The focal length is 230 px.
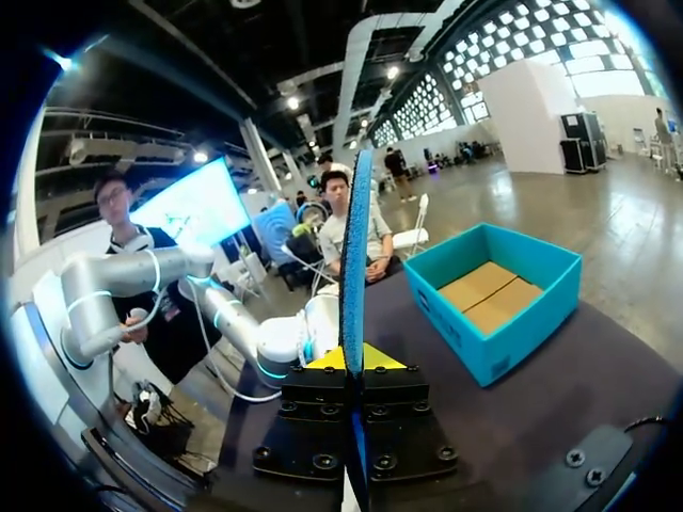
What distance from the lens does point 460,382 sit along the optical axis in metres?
0.359

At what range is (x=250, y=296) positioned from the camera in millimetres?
4096

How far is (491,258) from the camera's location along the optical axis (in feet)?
2.077

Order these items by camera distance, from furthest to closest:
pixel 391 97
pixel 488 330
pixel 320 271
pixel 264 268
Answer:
pixel 391 97 > pixel 264 268 > pixel 320 271 > pixel 488 330

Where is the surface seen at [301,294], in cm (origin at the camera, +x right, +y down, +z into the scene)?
(-79.5, 47.1, 315.1)

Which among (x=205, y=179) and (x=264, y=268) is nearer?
(x=205, y=179)

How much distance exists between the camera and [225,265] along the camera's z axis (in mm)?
4123

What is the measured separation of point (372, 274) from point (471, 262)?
0.735 meters

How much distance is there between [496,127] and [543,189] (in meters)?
2.434

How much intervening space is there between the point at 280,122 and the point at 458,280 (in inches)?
315.45

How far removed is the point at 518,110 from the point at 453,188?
9.060 ft

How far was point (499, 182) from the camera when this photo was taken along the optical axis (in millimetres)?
4199

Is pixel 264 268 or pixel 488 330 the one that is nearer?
pixel 488 330

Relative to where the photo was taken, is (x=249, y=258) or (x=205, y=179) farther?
(x=249, y=258)

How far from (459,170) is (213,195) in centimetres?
718.0

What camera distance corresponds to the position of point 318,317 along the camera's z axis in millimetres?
451

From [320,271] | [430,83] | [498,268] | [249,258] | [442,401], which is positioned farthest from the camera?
[430,83]

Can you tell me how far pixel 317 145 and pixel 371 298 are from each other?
24.867 feet

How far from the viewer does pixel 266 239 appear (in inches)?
121.39

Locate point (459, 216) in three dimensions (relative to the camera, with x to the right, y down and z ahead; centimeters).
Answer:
(179.7, -81.0, 359.1)

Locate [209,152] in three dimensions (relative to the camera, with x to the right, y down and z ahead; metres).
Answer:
(-4.454, -3.345, 5.136)

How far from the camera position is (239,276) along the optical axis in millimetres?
4105

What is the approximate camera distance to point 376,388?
0.249 feet
